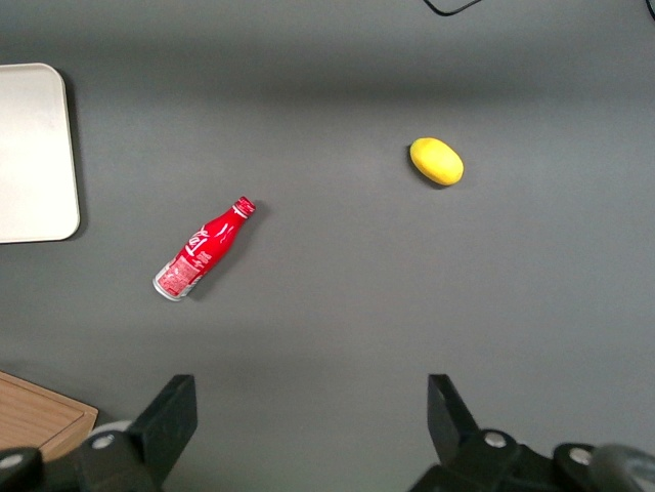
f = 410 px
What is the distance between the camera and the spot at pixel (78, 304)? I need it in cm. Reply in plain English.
Estimated at 60.2 centimeters.
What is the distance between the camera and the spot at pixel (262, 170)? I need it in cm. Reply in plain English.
Estimated at 58.0 centimeters.
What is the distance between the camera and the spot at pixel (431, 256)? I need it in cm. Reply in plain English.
Estimated at 59.5 centimeters.
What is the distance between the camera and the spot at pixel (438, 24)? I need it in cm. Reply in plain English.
Estimated at 55.8 centimeters.
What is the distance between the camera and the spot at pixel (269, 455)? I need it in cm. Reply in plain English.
Estimated at 64.0 centimeters.
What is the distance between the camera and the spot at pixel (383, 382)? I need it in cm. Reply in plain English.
Estimated at 62.4 centimeters.
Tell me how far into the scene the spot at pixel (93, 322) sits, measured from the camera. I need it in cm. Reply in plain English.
It's roughly 60.4 centimeters from the lens.
